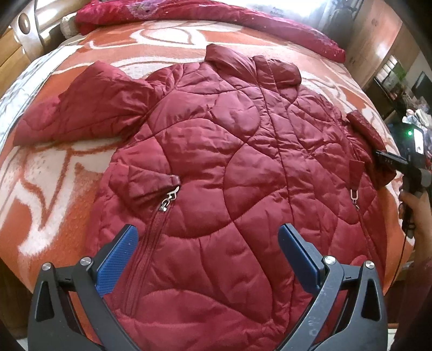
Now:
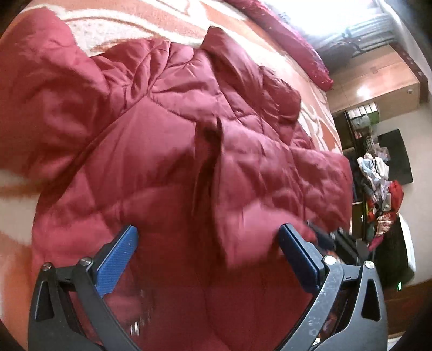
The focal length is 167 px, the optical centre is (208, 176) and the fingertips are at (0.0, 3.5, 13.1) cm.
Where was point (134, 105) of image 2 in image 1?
[168, 93]
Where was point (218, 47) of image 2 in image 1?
[214, 56]
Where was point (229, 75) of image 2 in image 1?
[227, 69]
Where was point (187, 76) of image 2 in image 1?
[197, 76]
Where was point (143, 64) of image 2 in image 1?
[169, 77]
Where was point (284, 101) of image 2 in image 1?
[277, 72]
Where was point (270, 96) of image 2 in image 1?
[264, 72]
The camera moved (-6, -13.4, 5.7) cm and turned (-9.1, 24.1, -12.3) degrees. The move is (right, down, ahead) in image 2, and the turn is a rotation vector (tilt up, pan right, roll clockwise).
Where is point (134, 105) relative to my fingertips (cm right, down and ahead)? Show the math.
In image 1: (168, 93)
Lens distortion: too large to triangulate
Depth by eye ≈ 13.3 cm
Right of the camera ≈ -6.8 cm
Down from the camera ≈ -6.6 cm
From the fingertips = (right, down, depth) - fingertips = (-6.8, -6.6, 13.3) - (0.0, 3.5, 13.1) = (-6.8, -10.1, 0.2) cm
Would closing now pinch that exact spot? no
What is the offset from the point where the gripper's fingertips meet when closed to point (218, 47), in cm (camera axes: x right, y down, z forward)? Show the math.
In image 1: (214, 56)
Lens distortion: too large to triangulate
Depth by eye ≈ 20.1 cm
Right of the camera ≈ 1.6 cm
Down from the camera ≈ -19.9 cm
From the fingertips = (right, down, depth) - fingertips = (1.6, -19.9, 20.1) - (0.0, 3.5, 13.1) = (1.6, -23.4, 7.0) cm
Would closing now pinch that exact spot? no
